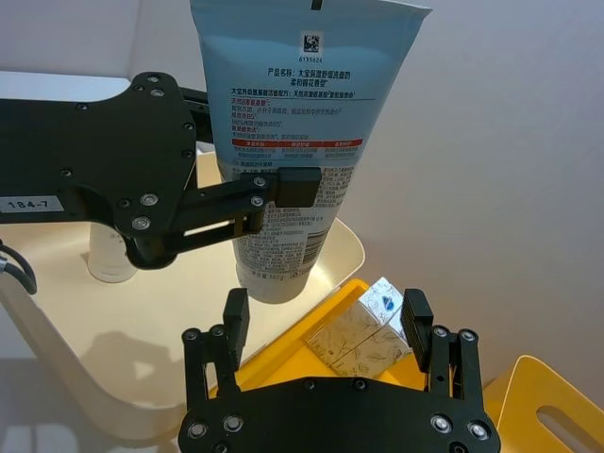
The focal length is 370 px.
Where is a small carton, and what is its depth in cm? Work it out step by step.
Pixel: (378, 306)
Edges: (319, 356), (397, 291)
Size in the image = sqrt((397 - 319)^2 + (356 - 291)^2) = 102 px
True size: about 11.1 cm
Depth = focal length * true size / size in the image = 370 * 11.1 / 102 = 40.3 cm
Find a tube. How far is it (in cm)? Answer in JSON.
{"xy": [300, 75], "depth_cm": 12.3}
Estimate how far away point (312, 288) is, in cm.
49.6
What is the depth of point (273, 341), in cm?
31.7
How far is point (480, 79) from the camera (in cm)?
36.2
